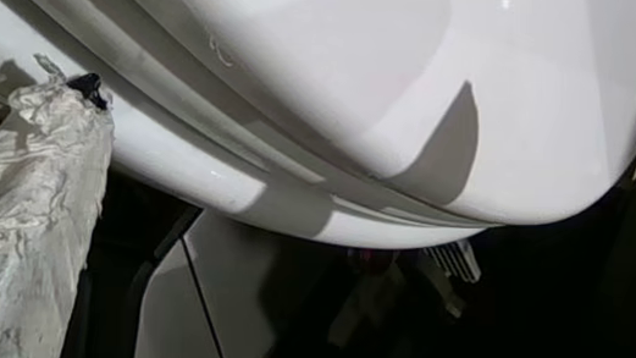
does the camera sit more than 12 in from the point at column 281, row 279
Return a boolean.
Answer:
True
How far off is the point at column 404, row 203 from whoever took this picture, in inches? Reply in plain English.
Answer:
The z-distance from the camera to the point at column 404, row 203 is 7.1 in.
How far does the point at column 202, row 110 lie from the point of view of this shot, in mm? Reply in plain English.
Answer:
The point at column 202, row 110 appears at a camera distance of 140 mm.
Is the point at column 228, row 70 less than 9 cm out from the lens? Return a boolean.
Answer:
False
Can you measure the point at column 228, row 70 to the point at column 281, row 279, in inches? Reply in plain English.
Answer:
The point at column 228, row 70 and the point at column 281, row 279 sit about 12.2 in from each other.
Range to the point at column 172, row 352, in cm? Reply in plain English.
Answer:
The camera is separated from the point at column 172, row 352 by 37.6 cm.
